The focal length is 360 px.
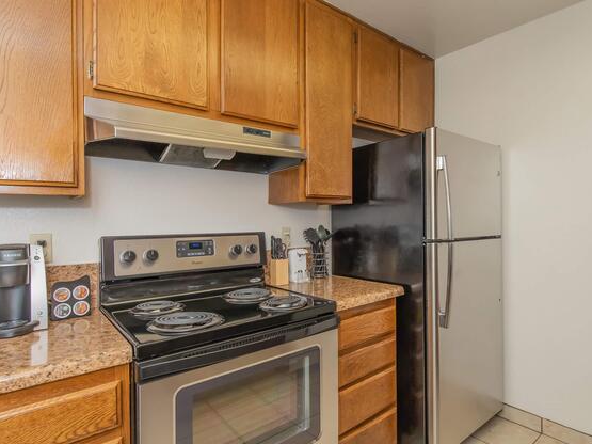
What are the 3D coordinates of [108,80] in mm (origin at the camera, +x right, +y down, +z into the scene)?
(-650, -490, 1245)

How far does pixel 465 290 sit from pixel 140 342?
5.35ft

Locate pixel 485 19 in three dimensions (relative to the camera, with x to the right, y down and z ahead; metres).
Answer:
(1.11, -1.18, 2.11)

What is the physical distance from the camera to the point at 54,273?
1.36m

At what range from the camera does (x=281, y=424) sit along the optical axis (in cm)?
132

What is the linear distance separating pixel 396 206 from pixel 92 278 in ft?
4.82

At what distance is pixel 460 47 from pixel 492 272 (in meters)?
1.51

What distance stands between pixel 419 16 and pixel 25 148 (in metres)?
2.04

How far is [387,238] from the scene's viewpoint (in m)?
1.97

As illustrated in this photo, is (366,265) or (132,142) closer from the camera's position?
(132,142)

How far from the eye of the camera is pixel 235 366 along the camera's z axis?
1158 mm

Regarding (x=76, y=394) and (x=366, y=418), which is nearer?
(x=76, y=394)

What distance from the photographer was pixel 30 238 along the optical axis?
52.4 inches

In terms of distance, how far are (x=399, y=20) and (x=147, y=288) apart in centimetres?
199

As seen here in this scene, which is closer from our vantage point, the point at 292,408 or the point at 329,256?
the point at 292,408

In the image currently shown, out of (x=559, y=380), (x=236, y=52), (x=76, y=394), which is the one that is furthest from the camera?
(x=559, y=380)

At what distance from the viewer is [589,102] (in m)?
1.94

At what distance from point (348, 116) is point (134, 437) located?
5.55ft

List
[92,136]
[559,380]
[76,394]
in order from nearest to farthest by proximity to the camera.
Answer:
1. [76,394]
2. [92,136]
3. [559,380]

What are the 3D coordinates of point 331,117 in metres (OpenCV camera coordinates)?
(0.18, -0.55, 1.89)

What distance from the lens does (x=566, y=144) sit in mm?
2012

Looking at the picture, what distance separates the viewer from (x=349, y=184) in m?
1.97

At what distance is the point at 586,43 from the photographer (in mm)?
1951
